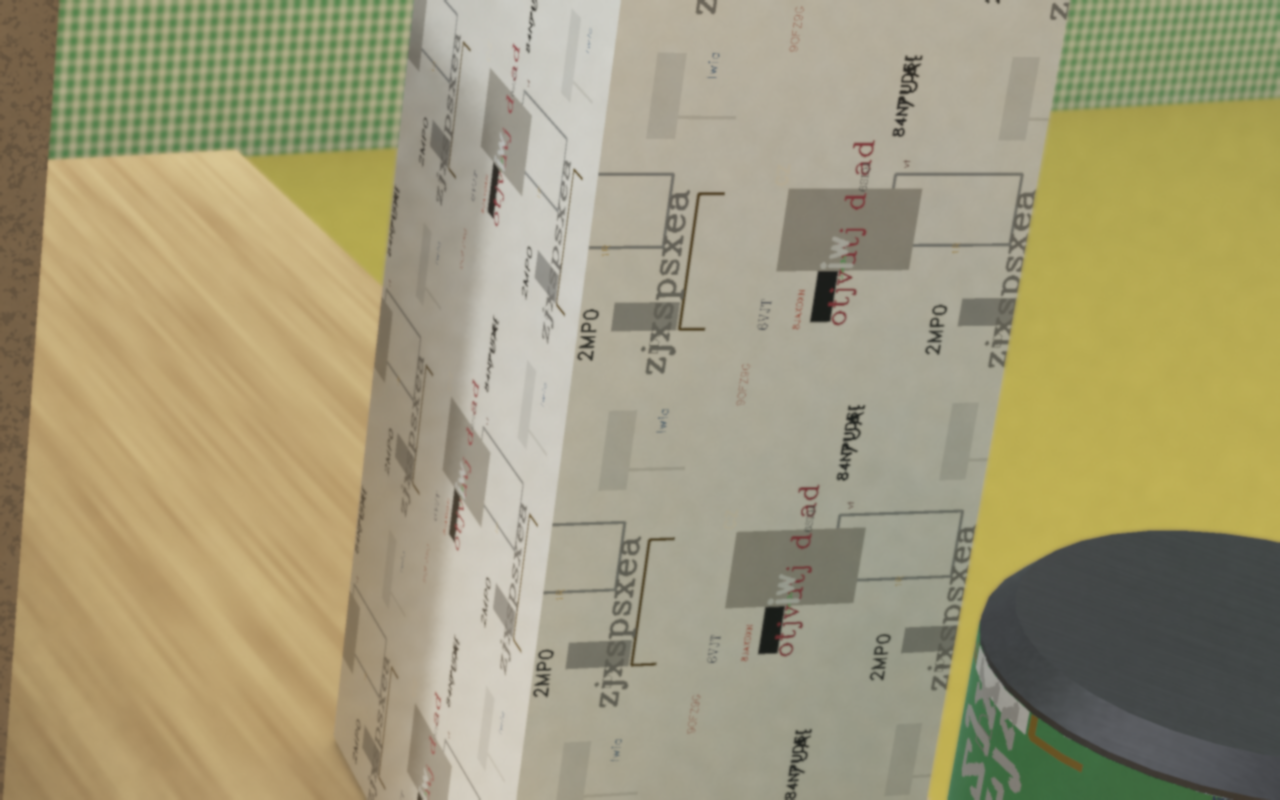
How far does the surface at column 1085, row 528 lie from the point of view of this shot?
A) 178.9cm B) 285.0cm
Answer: B) 285.0cm
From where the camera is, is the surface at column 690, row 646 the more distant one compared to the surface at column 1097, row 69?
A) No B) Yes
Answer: A) No
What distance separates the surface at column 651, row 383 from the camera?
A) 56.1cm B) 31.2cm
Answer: A) 56.1cm
